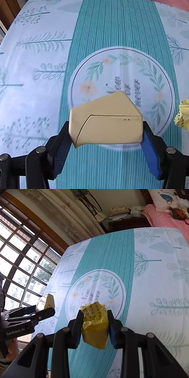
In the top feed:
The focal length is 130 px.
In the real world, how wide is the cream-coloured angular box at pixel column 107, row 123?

4.0 centimeters

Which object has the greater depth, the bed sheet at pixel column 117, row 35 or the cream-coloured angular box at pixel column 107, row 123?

the bed sheet

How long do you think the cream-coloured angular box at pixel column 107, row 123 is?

5.9 centimeters

